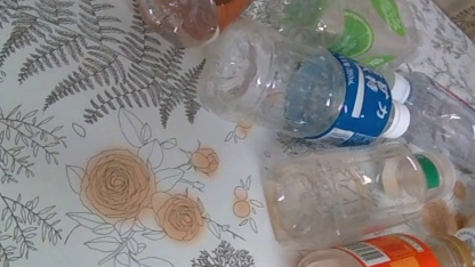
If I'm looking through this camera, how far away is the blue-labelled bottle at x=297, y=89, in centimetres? roughly 26.6 cm
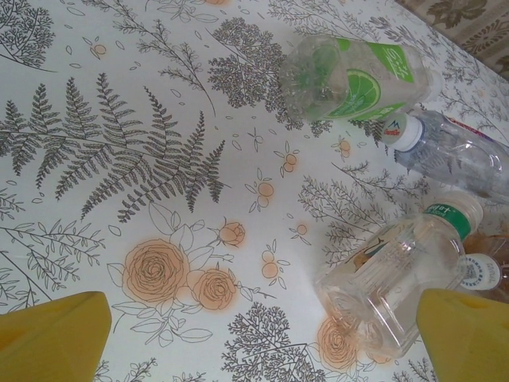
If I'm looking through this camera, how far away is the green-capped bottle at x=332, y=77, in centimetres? roughly 22.3 cm
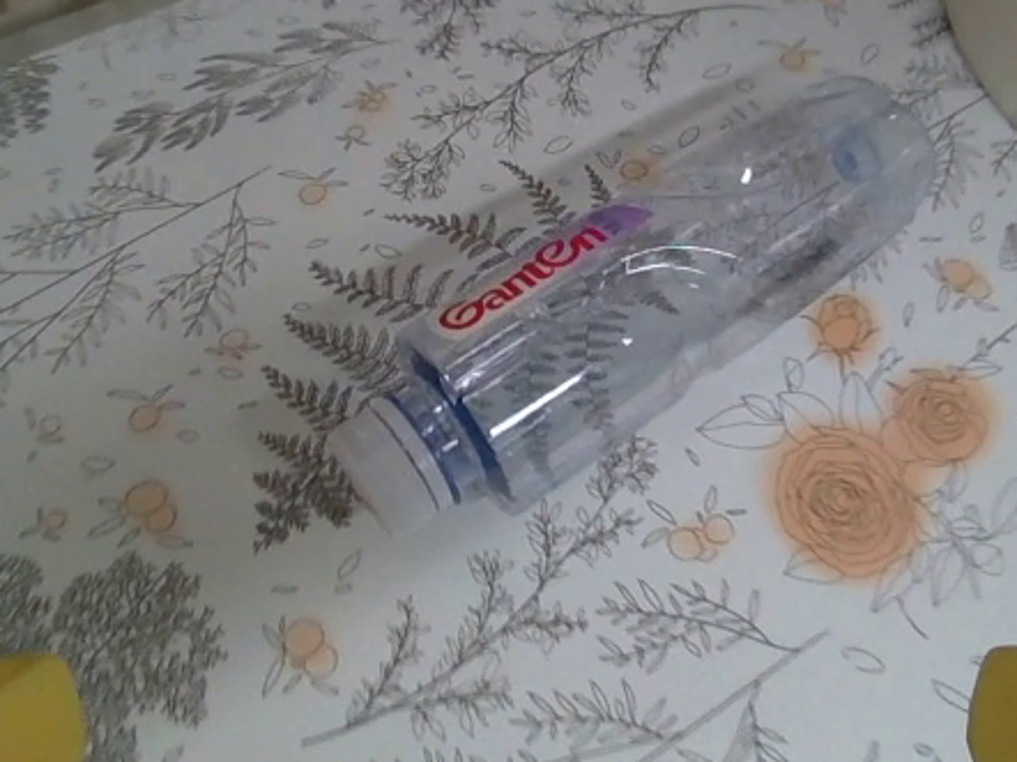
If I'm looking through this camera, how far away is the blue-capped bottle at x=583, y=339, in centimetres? roughly 22.1 cm
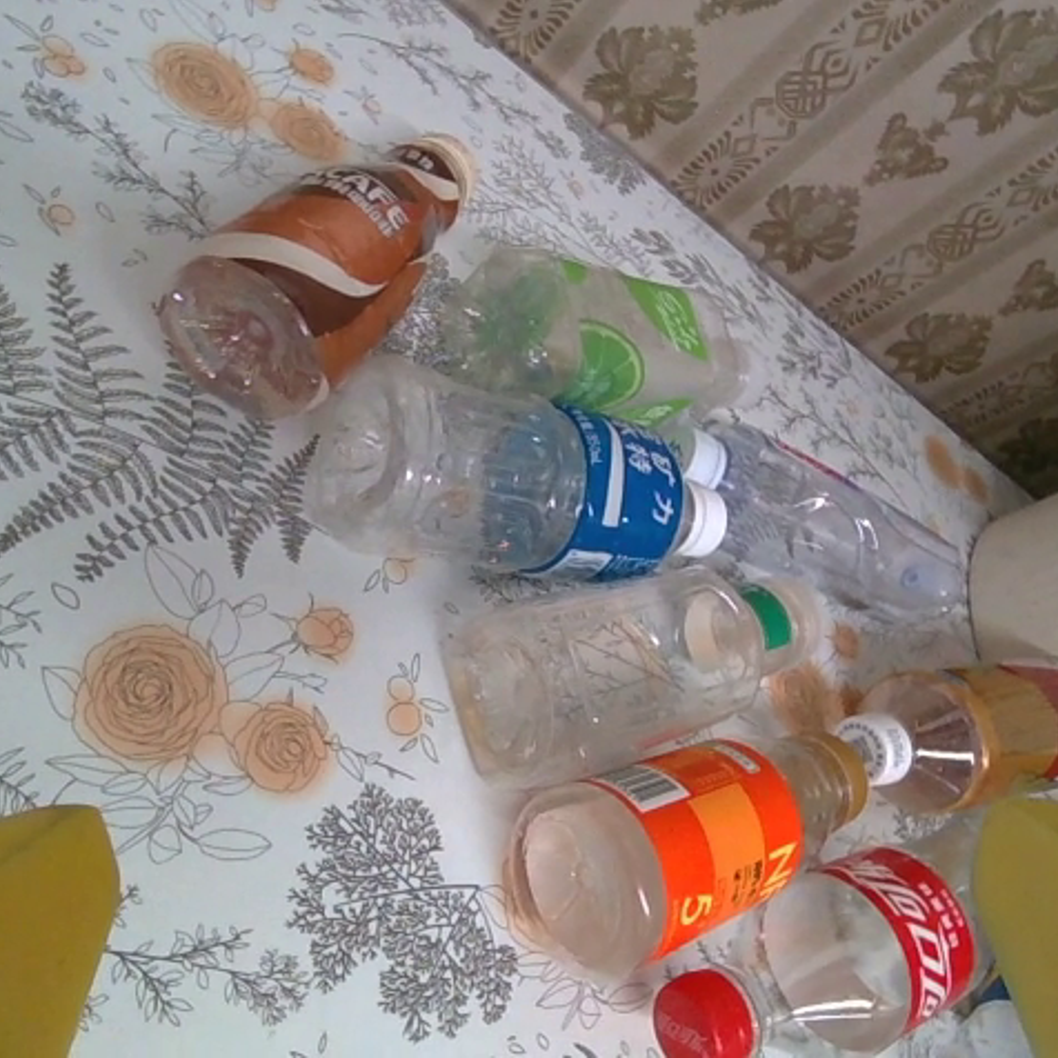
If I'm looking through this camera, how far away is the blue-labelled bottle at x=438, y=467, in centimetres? roughly 25.6 cm
